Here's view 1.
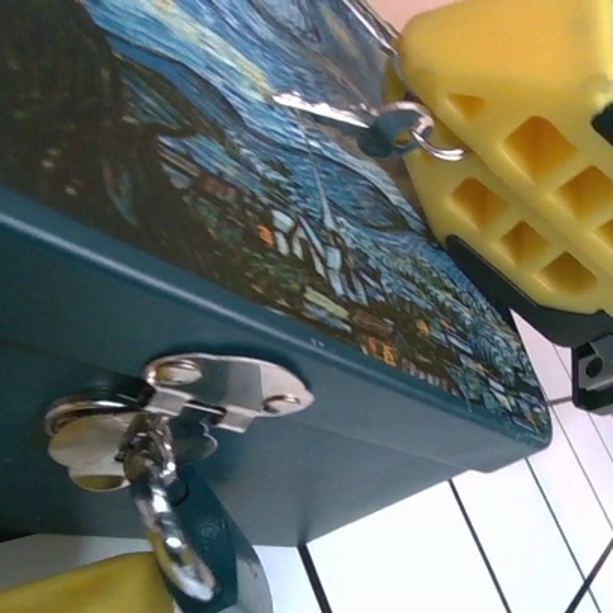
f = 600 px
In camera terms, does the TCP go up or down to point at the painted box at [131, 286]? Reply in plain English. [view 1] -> Direction: up.
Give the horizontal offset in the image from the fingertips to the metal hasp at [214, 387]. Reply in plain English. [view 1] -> Just about 2.2 centimetres left.
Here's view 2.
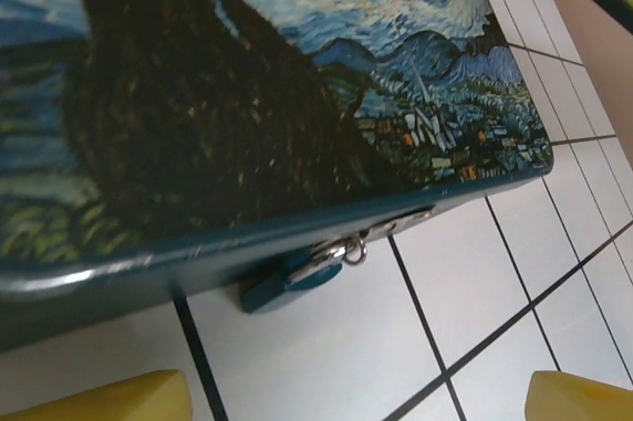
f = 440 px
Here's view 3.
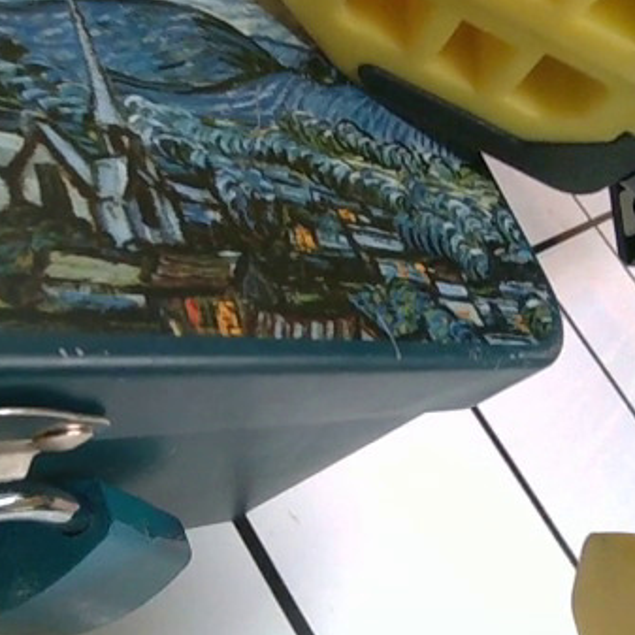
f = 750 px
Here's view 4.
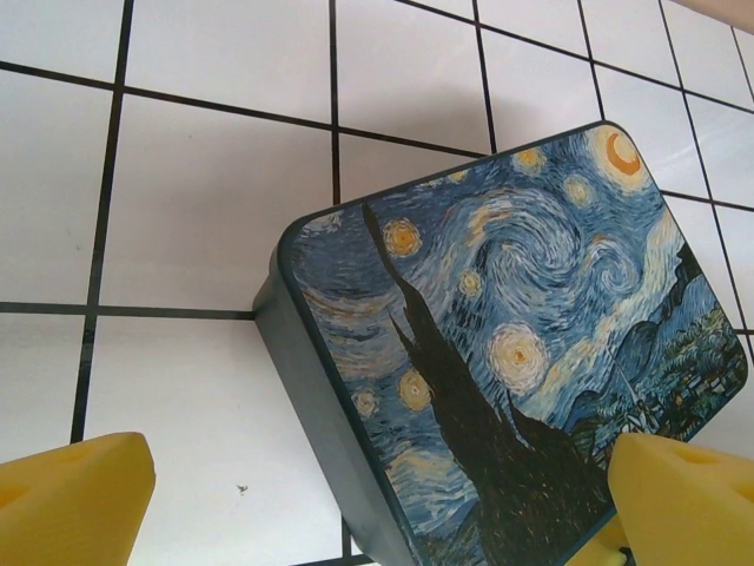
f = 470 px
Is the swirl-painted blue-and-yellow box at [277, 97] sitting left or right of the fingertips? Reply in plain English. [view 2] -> Easy: left.
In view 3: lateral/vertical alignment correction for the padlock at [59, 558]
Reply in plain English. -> About 2.2 centimetres left and 1.1 centimetres up.
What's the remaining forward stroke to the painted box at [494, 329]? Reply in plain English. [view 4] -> Around 6.2 centimetres to go.
